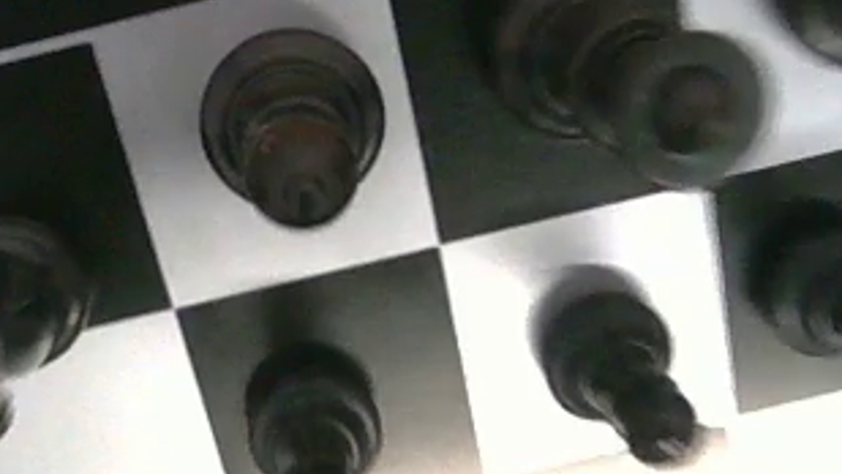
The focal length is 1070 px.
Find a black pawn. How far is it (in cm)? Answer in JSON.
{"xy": [309, 396], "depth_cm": 12.3}
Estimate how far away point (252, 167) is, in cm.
8.8
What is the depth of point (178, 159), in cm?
11.8
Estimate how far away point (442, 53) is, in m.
0.12
